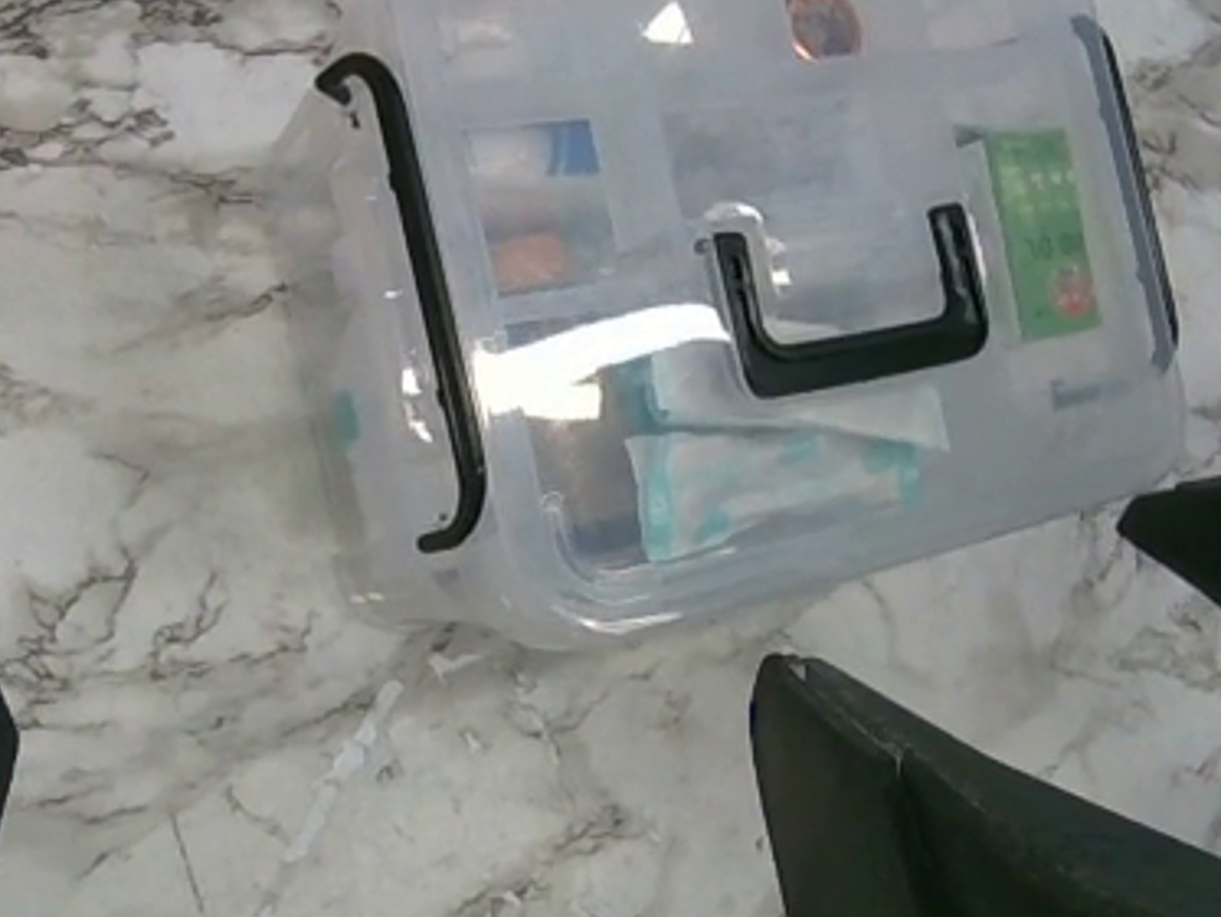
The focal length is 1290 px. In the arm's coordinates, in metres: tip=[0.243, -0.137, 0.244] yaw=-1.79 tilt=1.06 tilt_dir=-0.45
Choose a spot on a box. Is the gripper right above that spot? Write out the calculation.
Box: at (725, 260)
Spot straight below the gripper: (102, 699)
Error right in the image: about 0.119 m
Error up in the image: about 0.098 m
Image right, in the arm's axes = (cos(yaw), sin(yaw)) = (cos(-1.79), sin(-1.79)) = (-0.217, -0.976)
Image up, in the arm's axes = (-sin(yaw), cos(yaw)) = (0.976, -0.217)
Move = error right * image right + error up * image up = 0.119 * (-0.217, -0.976) + 0.098 * (0.976, -0.217) = (0.070, -0.137) m
New position = tip + move = (0.243, -0.137) + (0.070, -0.137) = (0.313, -0.274) m
Distance to move = sqrt(0.070^2 + (-0.137)^2) = 0.154 m
Lined up (within 0.02 m)? 0.154 >= 0.02, so no
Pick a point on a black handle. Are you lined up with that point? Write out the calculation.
Black handle: at (358, 67)
Spot straight below the gripper: (102, 699)
Error right in the image: about 0.032 m
Error up in the image: about 0.133 m
Image right, in the arm's axes = (cos(yaw), sin(yaw)) = (cos(-1.79), sin(-1.79)) = (-0.217, -0.976)
Image up, in the arm's axes = (-sin(yaw), cos(yaw)) = (0.976, -0.217)
Move = error right * image right + error up * image up = 0.032 * (-0.217, -0.976) + 0.133 * (0.976, -0.217) = (0.123, -0.060) m
New position = tip + move = (0.243, -0.137) + (0.123, -0.060) = (0.366, -0.197) m
Distance to move = sqrt(0.123^2 + (-0.060)^2) = 0.137 m
Lined up (within 0.02 m)? 0.137 >= 0.02, so no
